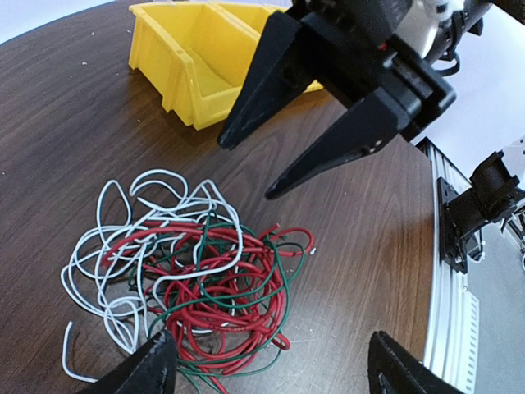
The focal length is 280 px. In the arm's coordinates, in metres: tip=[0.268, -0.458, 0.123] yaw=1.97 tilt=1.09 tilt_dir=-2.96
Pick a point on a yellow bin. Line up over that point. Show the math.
Yellow bin: at (205, 49)
Spot straight below the gripper: (216, 359)
Error right in the image ~ -0.070 m
Error up in the image ~ 0.367 m
Image right, in the arm's axes = (cos(yaw), sin(yaw)) = (cos(1.97), sin(1.97)) = (-0.389, 0.921)
Image up, in the arm's axes = (-sin(yaw), cos(yaw)) = (-0.921, -0.389)
Move = error right * image right + error up * image up = -0.070 * (-0.389, 0.921) + 0.367 * (-0.921, -0.389) = (-0.311, -0.207) m
New position = tip + move = (0.268, -0.458) + (-0.311, -0.207) = (-0.043, -0.665) m
Distance to move = sqrt((-0.311)**2 + (-0.207)**2) = 0.374 m
Lined up already (within 0.02 m)? 0.374 >= 0.02, so no
